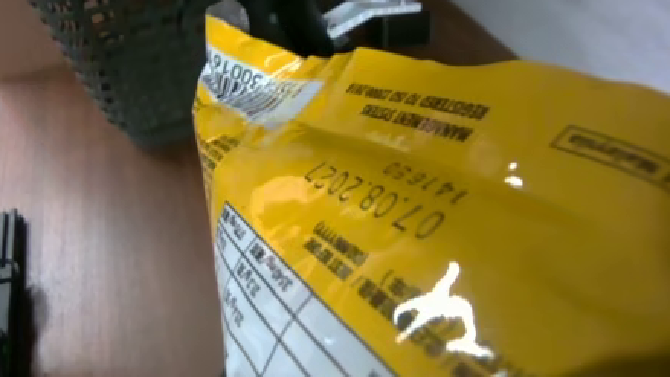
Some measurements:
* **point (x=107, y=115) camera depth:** 618 mm
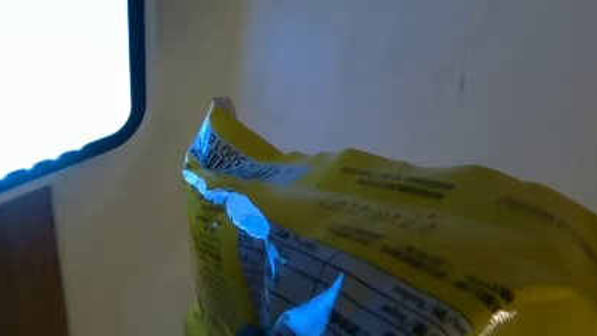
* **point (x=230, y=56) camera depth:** 218 mm
